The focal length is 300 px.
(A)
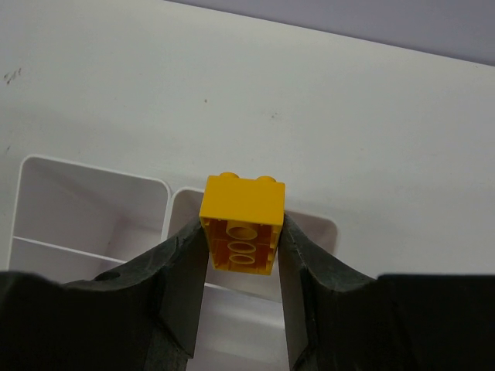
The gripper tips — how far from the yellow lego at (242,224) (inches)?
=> approx. 1.0 inches
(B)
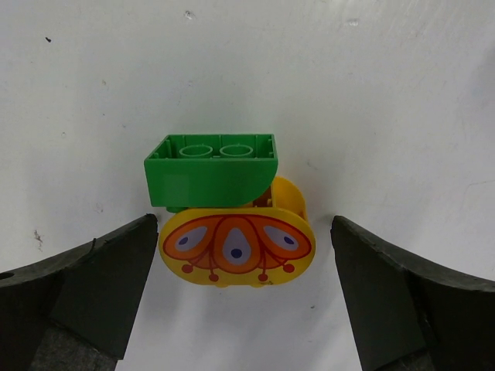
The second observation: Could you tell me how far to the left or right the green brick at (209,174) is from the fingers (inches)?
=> left 0.4 inches
